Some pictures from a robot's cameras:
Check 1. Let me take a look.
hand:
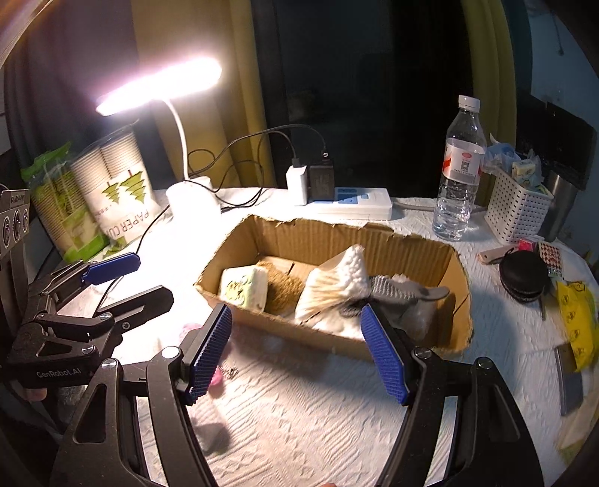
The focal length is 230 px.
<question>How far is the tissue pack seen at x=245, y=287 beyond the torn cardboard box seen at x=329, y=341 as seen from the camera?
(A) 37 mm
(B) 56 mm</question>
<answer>(A) 37 mm</answer>
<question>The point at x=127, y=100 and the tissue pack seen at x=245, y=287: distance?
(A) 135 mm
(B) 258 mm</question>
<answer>(B) 258 mm</answer>
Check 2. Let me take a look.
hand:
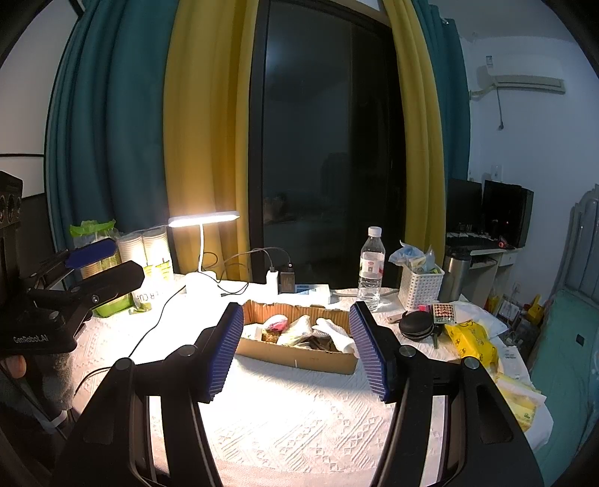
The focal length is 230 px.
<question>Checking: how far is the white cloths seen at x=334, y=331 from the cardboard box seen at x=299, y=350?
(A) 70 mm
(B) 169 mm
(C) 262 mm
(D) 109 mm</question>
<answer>(A) 70 mm</answer>
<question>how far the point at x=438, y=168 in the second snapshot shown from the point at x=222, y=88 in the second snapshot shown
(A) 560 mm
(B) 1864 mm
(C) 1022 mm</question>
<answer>(C) 1022 mm</answer>
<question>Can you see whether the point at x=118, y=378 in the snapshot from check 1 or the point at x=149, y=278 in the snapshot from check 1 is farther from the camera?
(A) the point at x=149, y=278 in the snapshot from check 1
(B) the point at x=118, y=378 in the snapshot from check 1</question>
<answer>(A) the point at x=149, y=278 in the snapshot from check 1</answer>
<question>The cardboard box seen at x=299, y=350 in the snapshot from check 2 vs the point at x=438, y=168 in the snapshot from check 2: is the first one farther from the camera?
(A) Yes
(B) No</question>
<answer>(B) No</answer>
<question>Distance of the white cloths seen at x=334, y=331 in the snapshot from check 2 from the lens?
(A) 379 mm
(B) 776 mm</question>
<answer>(A) 379 mm</answer>
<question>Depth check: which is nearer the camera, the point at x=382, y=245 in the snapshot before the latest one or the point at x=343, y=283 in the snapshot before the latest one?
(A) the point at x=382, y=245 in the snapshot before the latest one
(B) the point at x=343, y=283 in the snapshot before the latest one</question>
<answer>(B) the point at x=343, y=283 in the snapshot before the latest one</answer>
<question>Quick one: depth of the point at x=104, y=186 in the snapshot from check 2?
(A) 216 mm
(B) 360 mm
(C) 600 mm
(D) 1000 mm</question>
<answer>(C) 600 mm</answer>
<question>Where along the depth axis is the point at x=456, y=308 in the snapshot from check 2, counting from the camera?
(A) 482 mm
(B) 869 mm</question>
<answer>(A) 482 mm</answer>
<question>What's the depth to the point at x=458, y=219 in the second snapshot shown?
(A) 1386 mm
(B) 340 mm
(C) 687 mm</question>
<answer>(A) 1386 mm</answer>
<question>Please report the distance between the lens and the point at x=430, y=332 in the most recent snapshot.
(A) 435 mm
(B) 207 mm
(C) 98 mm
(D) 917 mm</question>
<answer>(A) 435 mm</answer>
